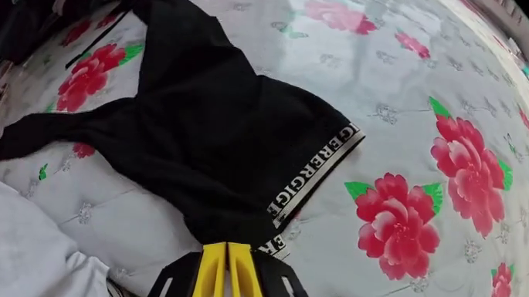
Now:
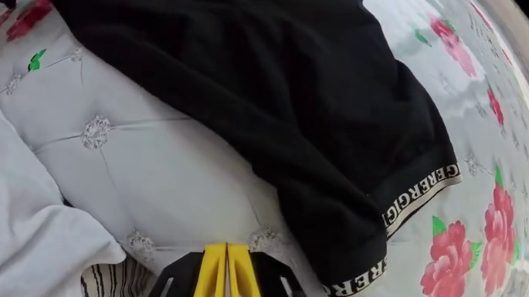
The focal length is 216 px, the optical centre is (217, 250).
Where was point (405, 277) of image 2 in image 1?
[332, 246]
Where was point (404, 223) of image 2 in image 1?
[305, 201]
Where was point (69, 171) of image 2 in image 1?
[75, 239]
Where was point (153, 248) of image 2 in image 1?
[127, 274]
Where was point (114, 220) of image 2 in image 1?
[103, 262]
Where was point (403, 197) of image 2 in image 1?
[296, 180]
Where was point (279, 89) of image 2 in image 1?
[169, 152]
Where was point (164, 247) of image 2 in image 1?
[133, 272]
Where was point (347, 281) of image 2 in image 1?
hidden
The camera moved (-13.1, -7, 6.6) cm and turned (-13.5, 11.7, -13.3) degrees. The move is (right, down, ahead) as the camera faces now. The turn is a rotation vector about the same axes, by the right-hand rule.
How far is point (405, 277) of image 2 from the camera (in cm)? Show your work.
Same point in image 1: (332, 246)
Lens distortion: too large to triangulate
Depth ≈ 19.9 cm
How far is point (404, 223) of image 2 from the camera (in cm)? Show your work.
Same point in image 1: (305, 201)
Lens distortion: too large to triangulate
Depth ≈ 18.6 cm
